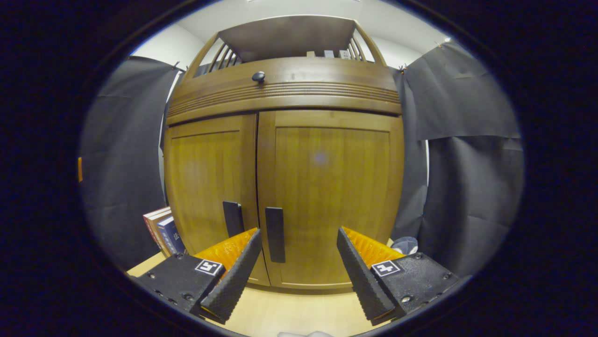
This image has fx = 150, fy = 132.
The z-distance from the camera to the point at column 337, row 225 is 266 mm.
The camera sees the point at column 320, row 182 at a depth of 257 mm.
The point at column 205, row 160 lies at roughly 266 mm from the camera.
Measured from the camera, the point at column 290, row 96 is 239 mm away.
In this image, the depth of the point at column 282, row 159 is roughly 258 mm.
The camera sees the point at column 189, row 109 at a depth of 250 mm.
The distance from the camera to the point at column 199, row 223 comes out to 287 mm.
